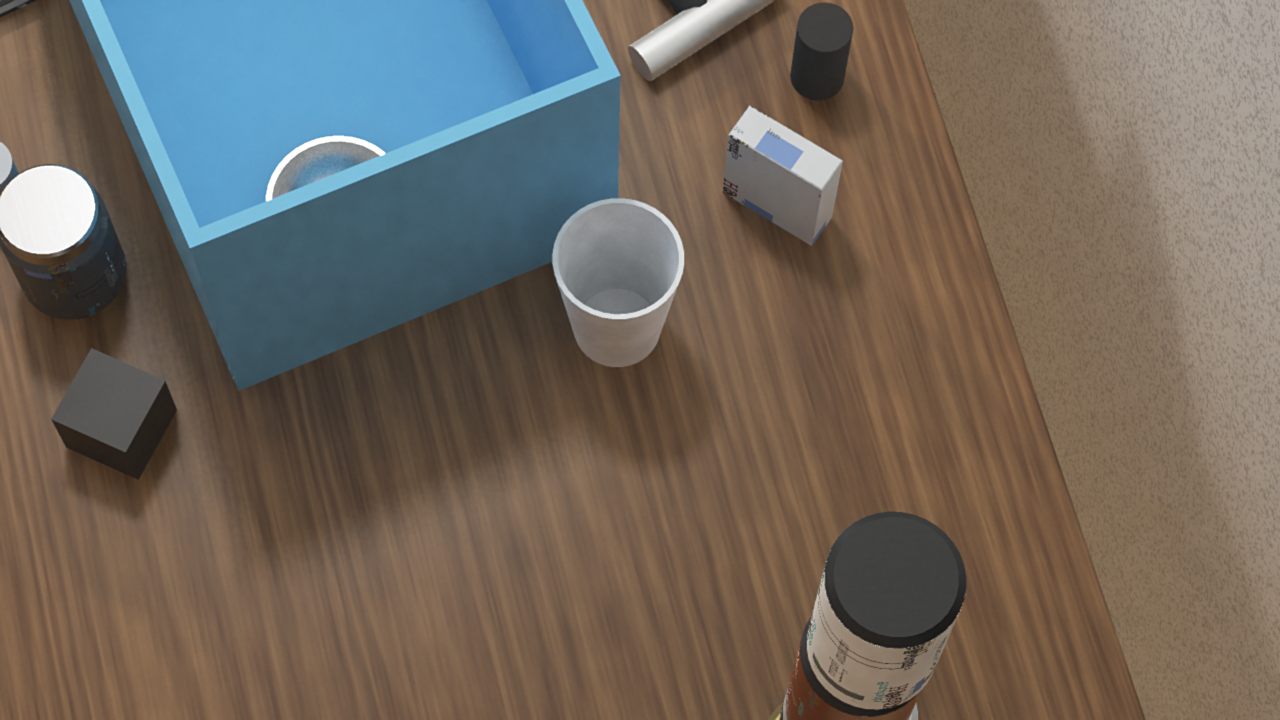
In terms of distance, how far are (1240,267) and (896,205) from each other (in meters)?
0.221

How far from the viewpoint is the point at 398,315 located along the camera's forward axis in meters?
1.716

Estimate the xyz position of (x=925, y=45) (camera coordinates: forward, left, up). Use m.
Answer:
(2.422, -0.252, 0.278)

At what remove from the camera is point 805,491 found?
1.692 metres

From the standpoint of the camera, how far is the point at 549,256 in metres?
1.737

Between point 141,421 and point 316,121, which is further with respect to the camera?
point 316,121

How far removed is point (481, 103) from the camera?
1.784m

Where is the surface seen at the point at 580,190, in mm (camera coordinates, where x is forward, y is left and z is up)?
(1667, 36, 103)

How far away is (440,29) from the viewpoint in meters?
1.803

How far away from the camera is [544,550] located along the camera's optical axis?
65.98 inches

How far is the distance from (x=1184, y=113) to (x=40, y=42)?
748mm

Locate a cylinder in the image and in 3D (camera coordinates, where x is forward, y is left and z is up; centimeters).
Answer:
(821, 51), at (172.9, -11.4, 19.5)

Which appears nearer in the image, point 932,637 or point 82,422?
point 932,637

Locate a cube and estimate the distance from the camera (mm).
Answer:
(114, 413), 1650 mm

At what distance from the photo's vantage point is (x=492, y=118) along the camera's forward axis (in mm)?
1538

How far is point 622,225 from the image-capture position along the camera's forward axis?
1667mm

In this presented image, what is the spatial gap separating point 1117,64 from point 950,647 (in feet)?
1.524

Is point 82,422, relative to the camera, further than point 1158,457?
No

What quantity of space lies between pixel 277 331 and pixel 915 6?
3.097 feet
